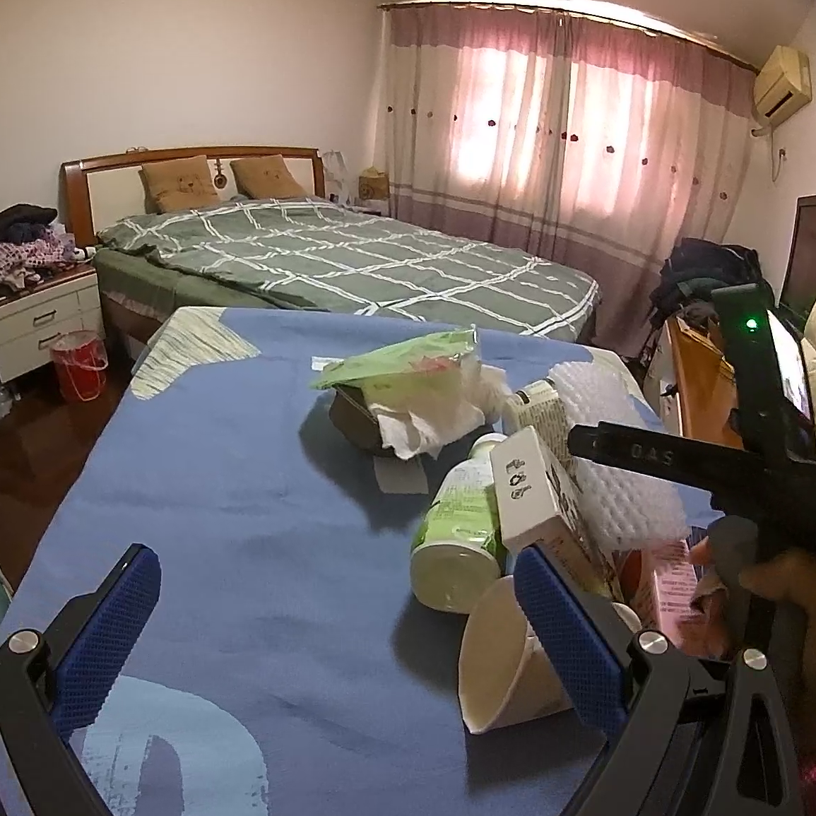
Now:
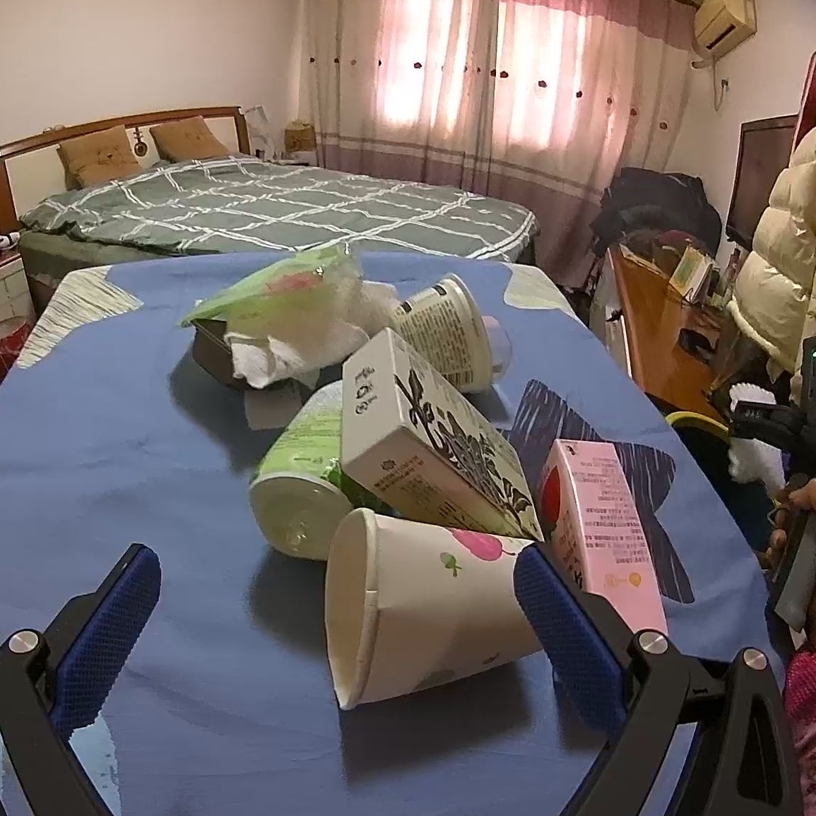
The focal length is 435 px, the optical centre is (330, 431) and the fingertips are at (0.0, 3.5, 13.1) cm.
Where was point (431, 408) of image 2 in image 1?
[565, 497]
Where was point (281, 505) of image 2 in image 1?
[442, 568]
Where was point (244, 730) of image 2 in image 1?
[388, 752]
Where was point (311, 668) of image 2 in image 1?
[443, 701]
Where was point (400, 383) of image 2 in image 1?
[549, 477]
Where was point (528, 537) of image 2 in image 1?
[617, 601]
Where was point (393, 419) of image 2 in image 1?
[549, 508]
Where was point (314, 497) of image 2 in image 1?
[471, 563]
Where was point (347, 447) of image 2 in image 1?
[507, 526]
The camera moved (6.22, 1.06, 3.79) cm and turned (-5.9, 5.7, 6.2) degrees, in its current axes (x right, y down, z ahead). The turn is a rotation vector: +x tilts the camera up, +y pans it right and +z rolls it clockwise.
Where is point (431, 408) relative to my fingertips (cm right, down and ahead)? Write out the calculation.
In image 1: (565, 497)
Lens distortion: too large to triangulate
Estimated depth ~ 17.7 cm
Right of the camera = (x - centre x) * depth / focal length = (431 - 330) * 17.7 / 435 = 4.1 cm
Down from the camera = (y - centre y) * depth / focal length = (408 - 431) * 17.7 / 435 = -0.9 cm
From the fingertips = (right, down, depth) - fingertips = (4.1, -0.9, 17.7) - (0.0, 3.5, 13.1) = (4.1, -4.4, 4.6) cm
Is that point where the fingertips would close? no
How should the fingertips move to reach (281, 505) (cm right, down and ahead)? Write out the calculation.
In image 1: (442, 568)
Lens distortion: small
Corrected for the turn = (442, 568) rotated by (5.9, -5.7, -6.2) degrees = (406, 508)
Parallax in x = 406 - 281 = 125 px
Pixels from centre = 406 - 330 = 76 px
Depth = (focal length * move right - pixels from centre * move ahead) / parallax = (435 * 6.22 - 76 * 3.79) / 125 = (2705.7 - 288.04) / 125 = 2417.66 / 125 = 19.3 cm
Right of the camera = (x - centre x) * depth / focal length = (281 - 330) * 19.3 / 435 = -2.2 cm
Down from the camera = (y - centre y) * depth / focal length = (505 - 431) * 19.3 / 435 = 3.3 cm
From the fingertips = (right, down, depth) - fingertips = (-2.2, 3.3, 19.3) - (0.0, 3.5, 13.1) = (-2.2, -0.2, 6.2) cm
Is that point where the fingertips would close? no
